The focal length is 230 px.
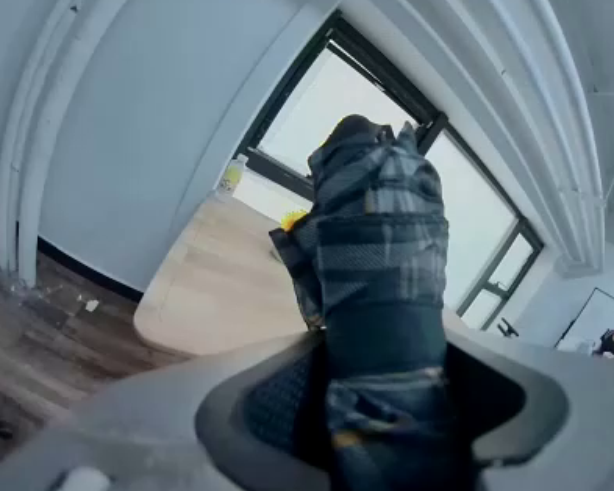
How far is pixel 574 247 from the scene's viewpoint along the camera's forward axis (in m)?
1.781

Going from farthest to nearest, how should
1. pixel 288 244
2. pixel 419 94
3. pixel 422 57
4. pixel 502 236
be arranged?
pixel 502 236 > pixel 419 94 > pixel 422 57 > pixel 288 244

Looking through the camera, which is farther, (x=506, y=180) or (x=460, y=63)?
(x=506, y=180)

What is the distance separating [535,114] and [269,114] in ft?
4.692

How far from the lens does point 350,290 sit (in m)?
0.083

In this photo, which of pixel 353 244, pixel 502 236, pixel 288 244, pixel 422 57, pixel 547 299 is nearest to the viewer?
pixel 353 244

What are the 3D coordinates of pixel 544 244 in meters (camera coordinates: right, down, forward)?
(2.845, 0.107, 1.973)

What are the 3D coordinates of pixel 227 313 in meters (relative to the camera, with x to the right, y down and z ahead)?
(-0.162, 0.137, 0.488)

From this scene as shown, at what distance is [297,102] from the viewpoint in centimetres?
113.5

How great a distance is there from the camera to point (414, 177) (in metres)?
0.086

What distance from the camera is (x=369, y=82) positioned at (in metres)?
1.092

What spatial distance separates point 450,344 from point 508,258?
2873mm

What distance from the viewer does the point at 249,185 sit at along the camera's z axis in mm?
1290

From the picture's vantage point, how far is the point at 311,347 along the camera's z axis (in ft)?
0.302

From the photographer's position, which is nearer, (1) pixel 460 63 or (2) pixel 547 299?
(1) pixel 460 63

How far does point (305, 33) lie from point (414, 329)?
3.484 feet

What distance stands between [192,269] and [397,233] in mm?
547

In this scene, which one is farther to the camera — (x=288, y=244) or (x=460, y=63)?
(x=460, y=63)

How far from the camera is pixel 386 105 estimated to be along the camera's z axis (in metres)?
1.177

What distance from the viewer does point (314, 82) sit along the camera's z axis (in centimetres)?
108.9

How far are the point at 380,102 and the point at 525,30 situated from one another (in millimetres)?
851

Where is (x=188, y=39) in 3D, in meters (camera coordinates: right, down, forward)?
(-0.497, -0.724, 0.685)

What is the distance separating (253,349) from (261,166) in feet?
4.015
